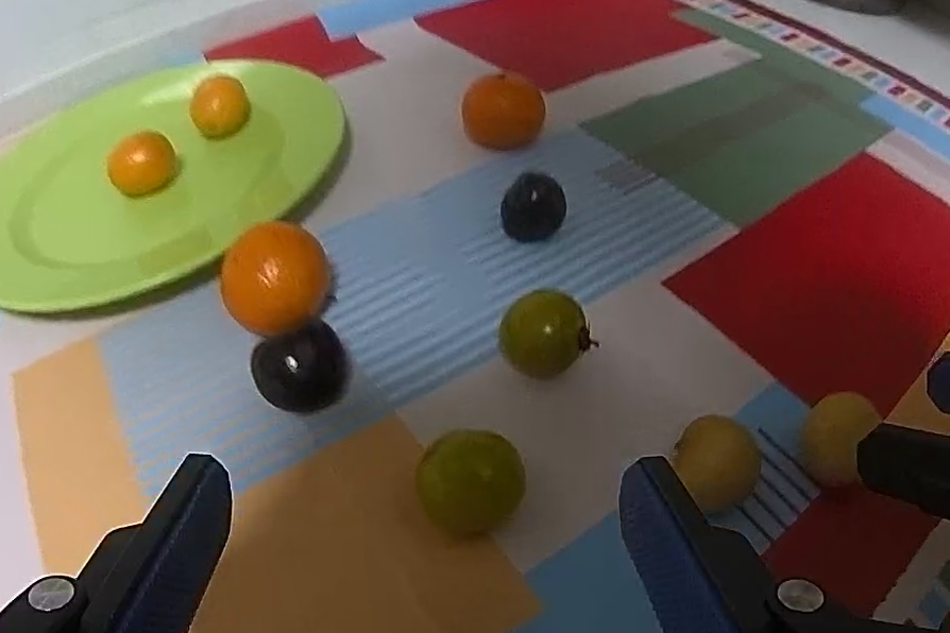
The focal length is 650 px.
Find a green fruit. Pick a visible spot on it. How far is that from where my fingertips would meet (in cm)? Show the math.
Where the fingertips would meet: pixel (423, 464), depth: about 13.1 cm
Green fruit: pixel (471, 483), depth: about 16.2 cm
Forward = object depth - fingertip depth = 16.2 - 13.1 = 3.1 cm
Right of the fingertips: about 1.2 cm
Down from the fingertips: about 1.4 cm
Total distance = sqrt(forward^2 + right^2 + down^2) = sqrt(3.1^2 + 1.2^2 + 1.4^2) = 3.6 cm
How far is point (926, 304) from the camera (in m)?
0.22
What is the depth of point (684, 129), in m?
0.32
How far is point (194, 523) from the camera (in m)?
0.10
